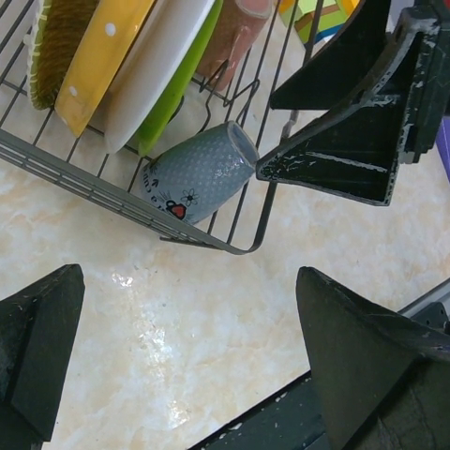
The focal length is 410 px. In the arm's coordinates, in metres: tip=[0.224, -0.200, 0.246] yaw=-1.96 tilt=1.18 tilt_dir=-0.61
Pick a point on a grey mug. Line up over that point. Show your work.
Grey mug: pixel (192, 178)
Spot straight below the gripper: (58, 308)
Gap right in the image ≈ 0.075 m
Gap up in the image ≈ 0.097 m
Image right, in the arm's axes = (cos(yaw), sin(yaw)) = (cos(-1.96), sin(-1.96)) = (-0.379, -0.925)
Image up, in the arm's axes = (-sin(yaw), cos(yaw)) = (0.925, -0.379)
Move = gap right × image right + gap up × image up = 0.075 × (-0.379, -0.925) + 0.097 × (0.925, -0.379) = (0.061, -0.106) m
Goal = tip + move = (0.224, -0.200) + (0.061, -0.106) = (0.285, -0.306) m
Length of the move = √(0.061² + (-0.106)²) = 0.122 m
Lined up before the move (within 0.02 m)? 0.122 ≥ 0.02, so no
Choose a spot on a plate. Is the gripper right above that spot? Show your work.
Plate: pixel (181, 18)
Spot straight below the gripper: (58, 308)
Gap right in the image ≈ 0.016 m
Gap up in the image ≈ 0.150 m
Image right, in the arm's axes = (cos(yaw), sin(yaw)) = (cos(-1.96), sin(-1.96)) = (-0.379, -0.925)
Image up, in the arm's axes = (-sin(yaw), cos(yaw)) = (0.925, -0.379)
Move = gap right × image right + gap up × image up = 0.016 × (-0.379, -0.925) + 0.150 × (0.925, -0.379) = (0.133, -0.072) m
Goal = tip + move = (0.224, -0.200) + (0.133, -0.072) = (0.357, -0.272) m
Length of the move = √(0.133² + (-0.072)²) = 0.151 m
Lined up (within 0.02 m)? 0.151 ≥ 0.02, so no
